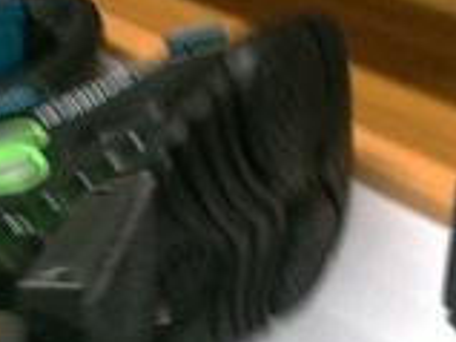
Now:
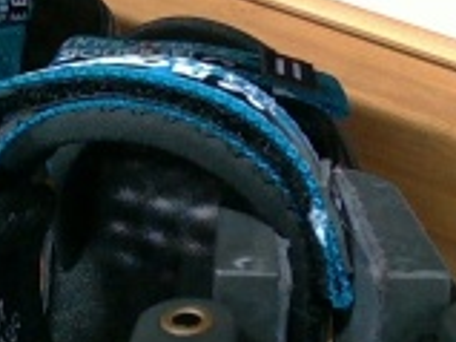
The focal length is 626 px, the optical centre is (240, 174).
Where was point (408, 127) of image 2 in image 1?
out of view
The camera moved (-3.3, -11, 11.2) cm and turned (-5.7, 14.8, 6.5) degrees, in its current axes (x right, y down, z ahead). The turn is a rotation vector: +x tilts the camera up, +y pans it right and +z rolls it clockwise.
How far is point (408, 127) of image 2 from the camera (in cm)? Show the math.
In image 1: out of view, so can't triangulate
Estimated depth ≈ 24.5 cm
